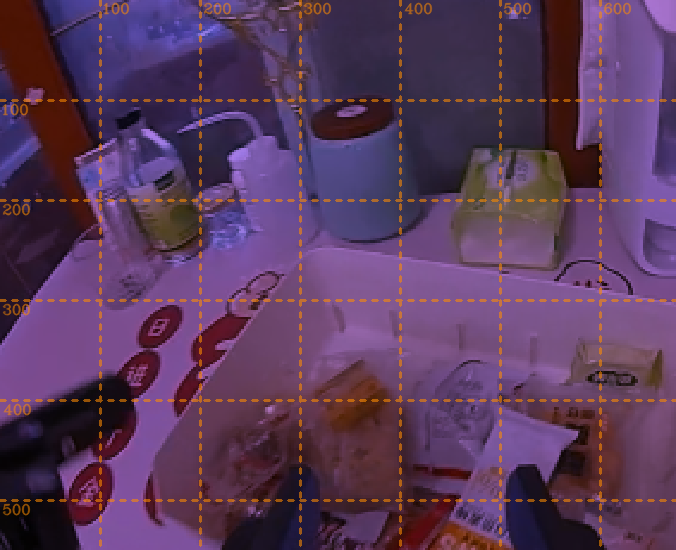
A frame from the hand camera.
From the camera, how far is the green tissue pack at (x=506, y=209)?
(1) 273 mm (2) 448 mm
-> 2
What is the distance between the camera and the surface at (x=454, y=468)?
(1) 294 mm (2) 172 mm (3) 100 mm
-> 1
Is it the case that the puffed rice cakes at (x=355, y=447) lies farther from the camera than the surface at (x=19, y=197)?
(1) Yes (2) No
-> 2
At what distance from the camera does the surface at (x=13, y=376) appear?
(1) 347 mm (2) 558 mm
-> 2
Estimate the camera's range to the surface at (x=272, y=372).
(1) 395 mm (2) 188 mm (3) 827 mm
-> 1
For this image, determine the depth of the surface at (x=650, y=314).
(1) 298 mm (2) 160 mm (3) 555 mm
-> 1
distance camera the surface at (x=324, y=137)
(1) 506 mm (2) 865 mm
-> 1
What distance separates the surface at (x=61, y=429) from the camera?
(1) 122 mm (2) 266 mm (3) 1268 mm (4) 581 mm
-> 1
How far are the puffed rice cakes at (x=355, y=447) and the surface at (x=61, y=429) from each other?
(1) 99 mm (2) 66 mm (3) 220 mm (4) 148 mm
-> 3
